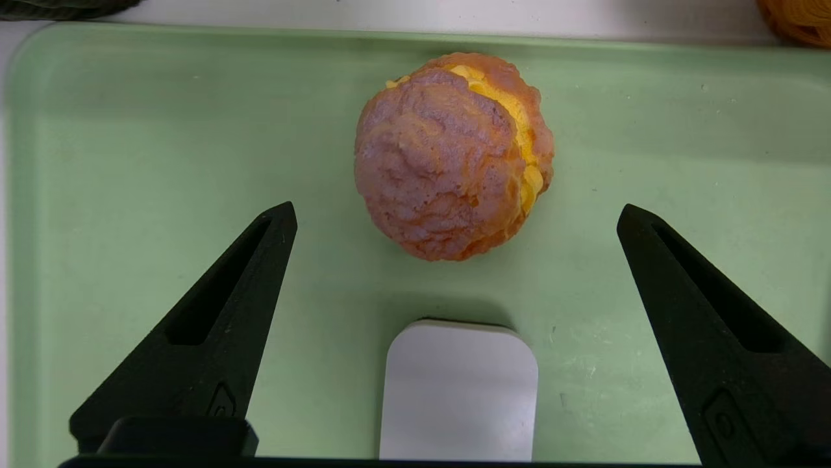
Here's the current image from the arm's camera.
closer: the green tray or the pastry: The pastry.
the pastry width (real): 3 inches.
